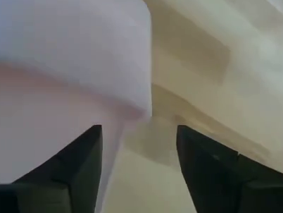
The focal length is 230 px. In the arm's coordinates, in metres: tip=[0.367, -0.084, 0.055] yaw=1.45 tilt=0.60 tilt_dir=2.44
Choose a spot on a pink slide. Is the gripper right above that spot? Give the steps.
Pink slide: pixel (55, 62)
Spot straight below the gripper: (107, 132)
Gap right in the picture ≈ -0.040 m
Gap up in the picture ≈ 0.046 m
Picture right, in the arm's axes = (cos(yaw), sin(yaw)) = (cos(1.45), sin(1.45)) = (0.121, 0.993)
Picture up, in the arm's axes = (-sin(yaw), cos(yaw)) = (-0.993, 0.121)
Move = gap right · picture right + gap up · picture up = -0.040 · (0.121, 0.993) + 0.046 · (-0.993, 0.121) = (-0.051, -0.034) m
Target = tip + move = (0.367, -0.084) + (-0.051, -0.034) = (0.316, -0.118) m
Distance to move = √((-0.051)² + (-0.034)²) = 0.061 m
Lined up (within 0.02 m)? 0.061 ≥ 0.02, so no
